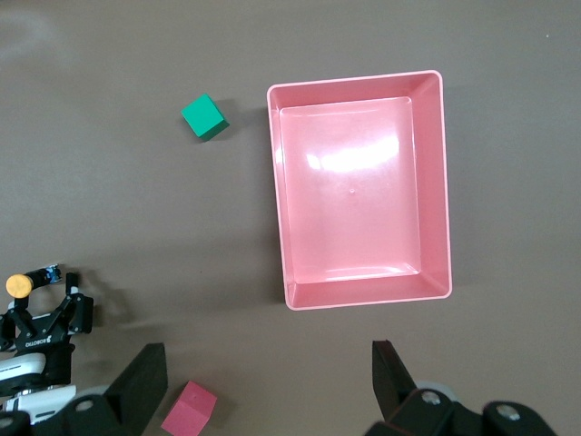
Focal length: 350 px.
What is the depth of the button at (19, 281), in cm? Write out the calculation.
True span ≈ 3.5 cm
Edge pixels: (19, 273), (19, 298)
Span in the image = 298 - 273 = 25 px
Depth = focal length * true span / span in the image = 350 * 3.5 / 25 = 49.0 cm
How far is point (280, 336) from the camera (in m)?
0.616
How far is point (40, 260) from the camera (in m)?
0.611
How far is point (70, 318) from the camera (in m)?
0.524
